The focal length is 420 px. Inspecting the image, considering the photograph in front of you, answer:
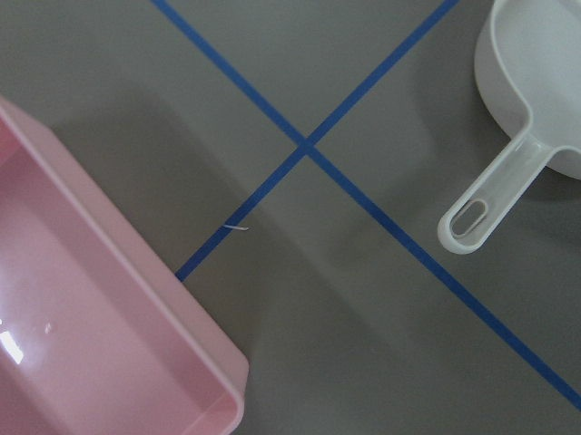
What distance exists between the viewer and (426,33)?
394 millimetres

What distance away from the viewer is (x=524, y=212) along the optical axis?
1.237 ft

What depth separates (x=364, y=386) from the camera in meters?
0.368

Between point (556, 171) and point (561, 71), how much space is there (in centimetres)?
9.4

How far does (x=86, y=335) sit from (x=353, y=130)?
1.001ft

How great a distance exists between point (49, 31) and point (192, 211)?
9.05 inches

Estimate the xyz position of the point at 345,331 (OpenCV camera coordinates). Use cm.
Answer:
(4.8, 9.8, 37.3)

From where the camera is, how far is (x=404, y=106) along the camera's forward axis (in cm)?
38.9

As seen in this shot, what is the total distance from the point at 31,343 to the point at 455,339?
37.9 centimetres

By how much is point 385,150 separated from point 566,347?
0.233m

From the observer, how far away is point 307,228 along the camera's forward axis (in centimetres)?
38.2

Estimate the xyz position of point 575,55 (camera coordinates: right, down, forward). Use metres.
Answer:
(0.261, -0.151, 0.385)

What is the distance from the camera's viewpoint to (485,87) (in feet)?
1.211

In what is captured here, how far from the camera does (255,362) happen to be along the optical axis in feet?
1.222

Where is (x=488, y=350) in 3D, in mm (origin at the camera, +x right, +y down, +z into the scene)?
(172, 114, 367)

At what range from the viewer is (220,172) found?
389 mm

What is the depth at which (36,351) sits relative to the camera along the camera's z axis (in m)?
0.380

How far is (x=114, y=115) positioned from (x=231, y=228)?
0.155m
